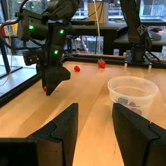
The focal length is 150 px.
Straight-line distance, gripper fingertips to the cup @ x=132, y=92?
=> About 29.8 centimetres
